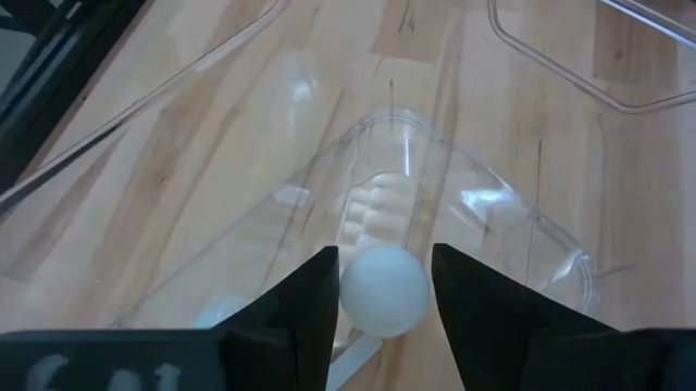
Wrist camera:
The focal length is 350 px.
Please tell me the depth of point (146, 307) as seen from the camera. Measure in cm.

17.4 cm.

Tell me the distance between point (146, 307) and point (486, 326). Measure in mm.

168 mm.

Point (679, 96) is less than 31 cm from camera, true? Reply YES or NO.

YES.

